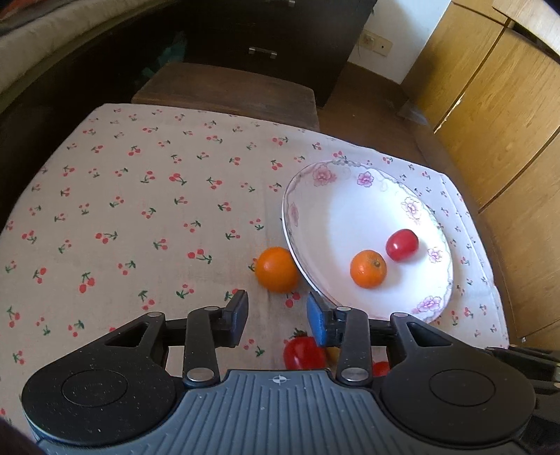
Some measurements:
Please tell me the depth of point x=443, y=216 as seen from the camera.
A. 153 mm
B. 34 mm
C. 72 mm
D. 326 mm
D
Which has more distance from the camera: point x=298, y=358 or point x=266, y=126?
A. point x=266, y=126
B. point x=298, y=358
A
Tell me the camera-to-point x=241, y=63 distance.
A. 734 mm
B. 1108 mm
A
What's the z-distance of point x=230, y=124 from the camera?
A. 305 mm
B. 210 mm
A
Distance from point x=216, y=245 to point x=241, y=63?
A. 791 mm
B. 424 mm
A
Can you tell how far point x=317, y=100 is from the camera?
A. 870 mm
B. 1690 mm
A
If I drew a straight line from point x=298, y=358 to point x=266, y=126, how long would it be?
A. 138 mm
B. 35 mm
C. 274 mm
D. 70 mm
C
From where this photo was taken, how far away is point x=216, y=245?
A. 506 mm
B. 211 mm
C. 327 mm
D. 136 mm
B
